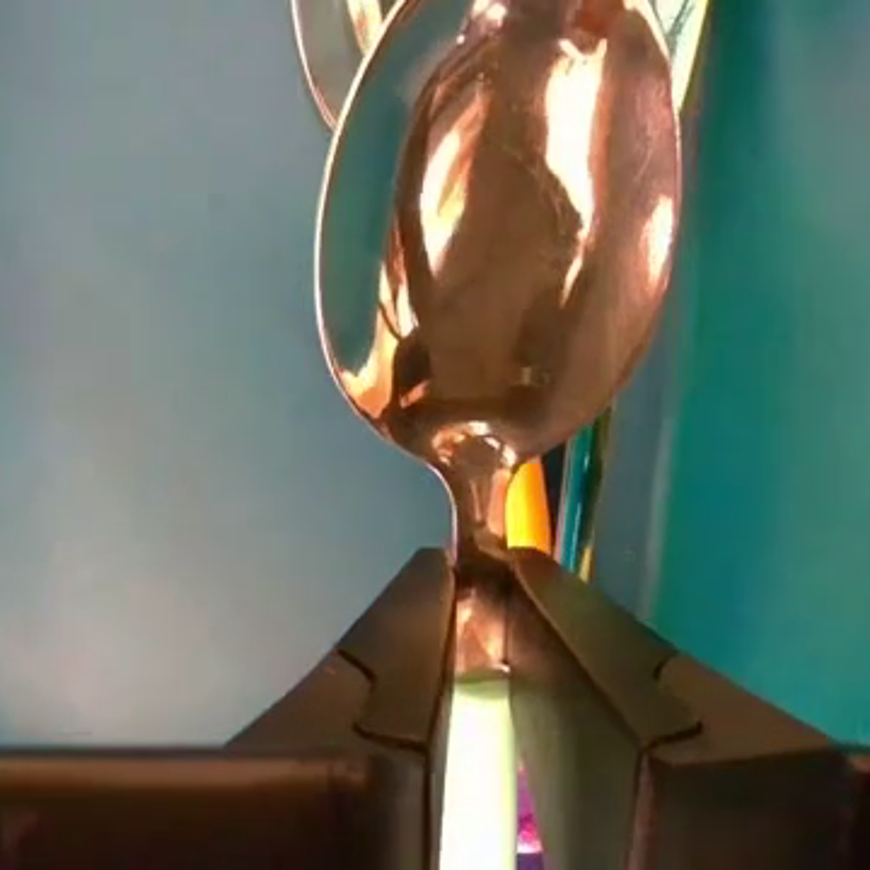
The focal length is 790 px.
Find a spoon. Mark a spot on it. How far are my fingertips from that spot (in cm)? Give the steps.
Where the fingertips would meet: pixel (480, 579), depth ≈ 11.0 cm
Spoon: pixel (501, 192), depth ≈ 9.1 cm
Ahead = object depth - fingertip depth = 9.1 - 11.0 = -1.9 cm
Right of the fingertips ≈ 0.1 cm
Down from the fingertips ≈ -4.8 cm
Distance = √(ahead² + right² + down²) = √((-1.9)² + 0.1² + (-4.8)²) = 5.2 cm
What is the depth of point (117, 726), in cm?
15.4
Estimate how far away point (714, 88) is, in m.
0.119
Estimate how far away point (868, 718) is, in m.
0.129
